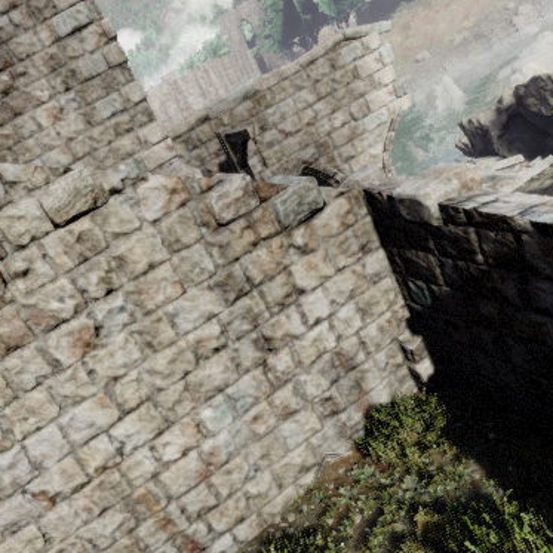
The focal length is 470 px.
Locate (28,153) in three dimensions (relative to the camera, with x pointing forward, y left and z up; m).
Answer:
(8.88, 4.98, 2.49)

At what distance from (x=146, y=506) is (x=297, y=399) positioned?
247cm

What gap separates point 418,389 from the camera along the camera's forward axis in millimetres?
7839

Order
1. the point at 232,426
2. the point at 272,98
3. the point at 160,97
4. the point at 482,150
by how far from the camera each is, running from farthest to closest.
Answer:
the point at 160,97 → the point at 482,150 → the point at 272,98 → the point at 232,426

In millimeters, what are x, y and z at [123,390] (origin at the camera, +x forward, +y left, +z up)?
(5601, 1881, -1392)

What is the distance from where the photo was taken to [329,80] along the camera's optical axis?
1171 cm

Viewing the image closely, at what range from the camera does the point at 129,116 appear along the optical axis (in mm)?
9349

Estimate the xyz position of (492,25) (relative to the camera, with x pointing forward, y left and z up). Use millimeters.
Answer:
(37340, -15447, 18359)

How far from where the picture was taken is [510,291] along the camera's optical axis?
5476 mm

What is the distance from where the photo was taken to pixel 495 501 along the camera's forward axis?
547 cm

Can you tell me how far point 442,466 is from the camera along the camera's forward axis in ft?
21.5

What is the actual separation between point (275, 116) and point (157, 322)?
744 centimetres

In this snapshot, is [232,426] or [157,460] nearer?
[157,460]

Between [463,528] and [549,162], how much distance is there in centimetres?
981

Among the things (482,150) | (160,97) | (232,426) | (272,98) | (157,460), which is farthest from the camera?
(160,97)

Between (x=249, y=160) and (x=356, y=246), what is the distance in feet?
18.3

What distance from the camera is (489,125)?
14.1 meters

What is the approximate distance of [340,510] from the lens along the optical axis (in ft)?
21.7

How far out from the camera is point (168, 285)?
18.6ft

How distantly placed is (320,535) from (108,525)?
2.77 m

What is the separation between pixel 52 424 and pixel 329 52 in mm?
10188

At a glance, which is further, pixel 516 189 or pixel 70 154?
pixel 516 189

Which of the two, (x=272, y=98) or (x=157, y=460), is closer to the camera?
(x=157, y=460)
